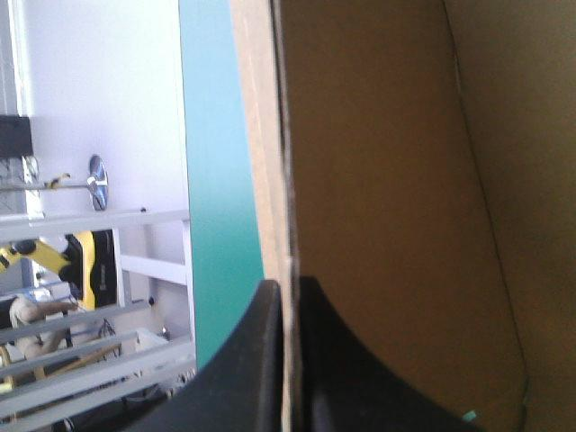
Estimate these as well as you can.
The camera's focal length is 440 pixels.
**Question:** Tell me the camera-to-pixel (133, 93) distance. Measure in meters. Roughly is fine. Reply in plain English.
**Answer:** 2.6 m, roughly.

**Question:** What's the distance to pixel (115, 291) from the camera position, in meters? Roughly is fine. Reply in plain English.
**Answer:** The depth is 2.7 m.

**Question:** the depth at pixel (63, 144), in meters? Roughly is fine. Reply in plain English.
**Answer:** The camera is 3.6 m from pixel (63, 144).

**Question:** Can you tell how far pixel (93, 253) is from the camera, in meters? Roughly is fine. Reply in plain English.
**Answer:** Pixel (93, 253) sits about 2.6 m away.

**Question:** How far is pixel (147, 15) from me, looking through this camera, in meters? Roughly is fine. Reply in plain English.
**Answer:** The camera is 2.4 m from pixel (147, 15).

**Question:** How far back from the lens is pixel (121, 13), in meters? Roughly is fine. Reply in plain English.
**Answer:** It's 2.7 m away.

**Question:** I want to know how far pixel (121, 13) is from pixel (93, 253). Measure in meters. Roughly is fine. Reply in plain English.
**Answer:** About 1.4 m.

